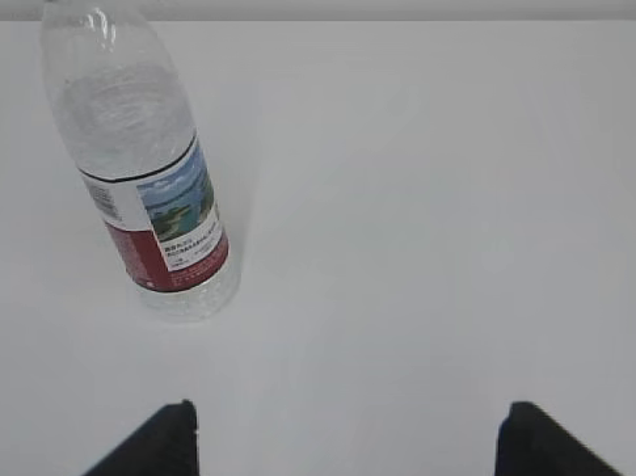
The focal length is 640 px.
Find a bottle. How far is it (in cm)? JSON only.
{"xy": [114, 91], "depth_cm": 28.5}
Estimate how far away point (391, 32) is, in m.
0.601
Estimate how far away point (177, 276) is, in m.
0.367
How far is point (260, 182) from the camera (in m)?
0.483
